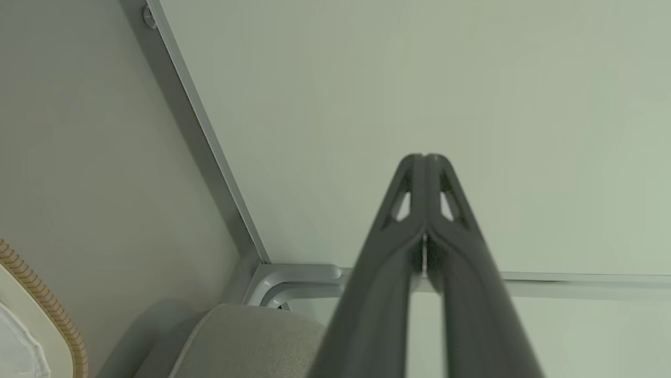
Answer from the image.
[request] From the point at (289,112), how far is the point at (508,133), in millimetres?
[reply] 347 millimetres
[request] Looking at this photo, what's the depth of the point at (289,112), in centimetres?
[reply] It's about 68 centimetres away.
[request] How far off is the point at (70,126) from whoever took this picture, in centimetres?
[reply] About 59 centimetres.
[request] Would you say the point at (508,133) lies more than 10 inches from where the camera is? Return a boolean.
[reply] True
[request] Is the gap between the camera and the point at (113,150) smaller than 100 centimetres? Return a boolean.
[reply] True
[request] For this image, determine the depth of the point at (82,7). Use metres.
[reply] Somewhere near 0.59 metres.
